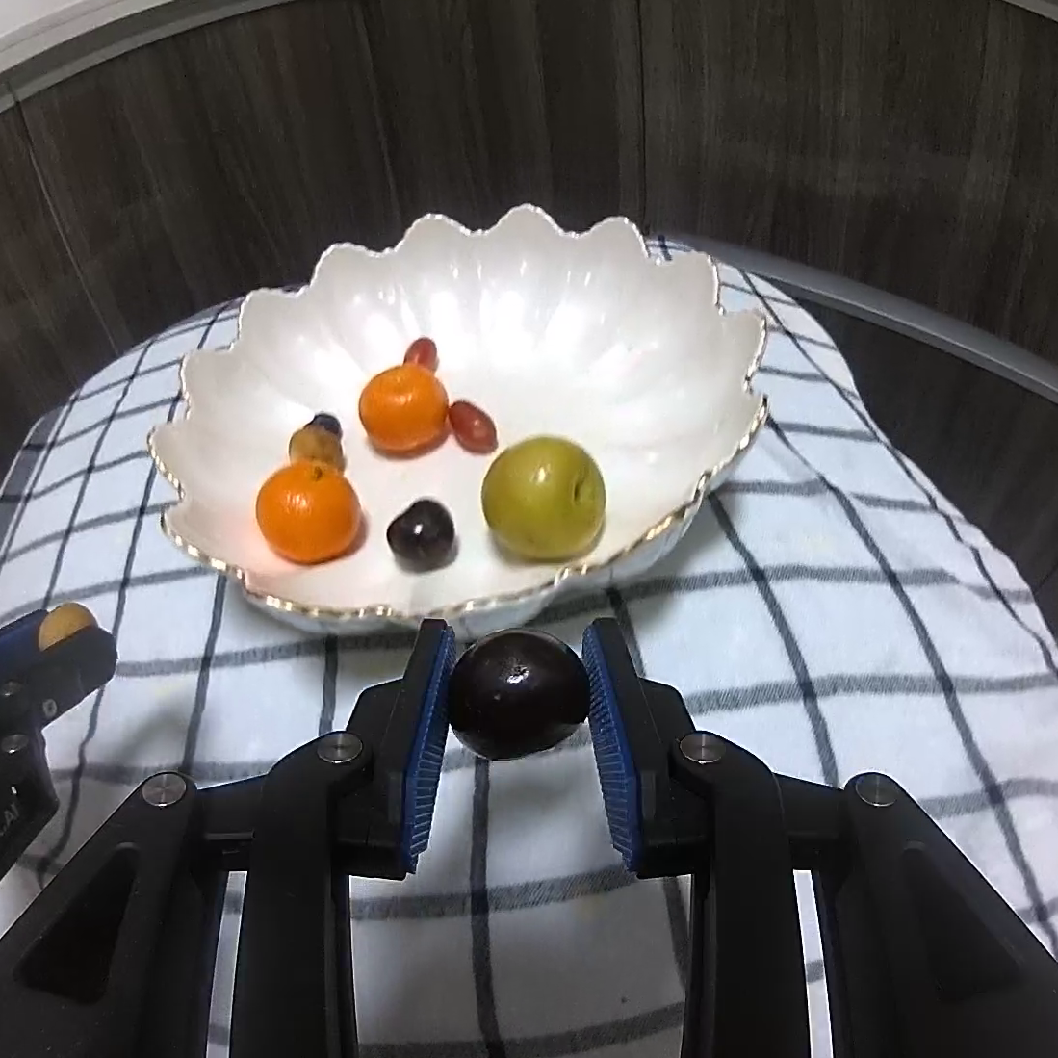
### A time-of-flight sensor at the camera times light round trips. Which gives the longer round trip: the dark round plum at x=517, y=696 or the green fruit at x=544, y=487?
The green fruit.

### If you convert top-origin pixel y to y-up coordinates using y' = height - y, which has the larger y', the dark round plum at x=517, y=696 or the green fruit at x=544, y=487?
The green fruit.

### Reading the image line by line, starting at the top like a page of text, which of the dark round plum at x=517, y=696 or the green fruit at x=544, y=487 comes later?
The dark round plum.

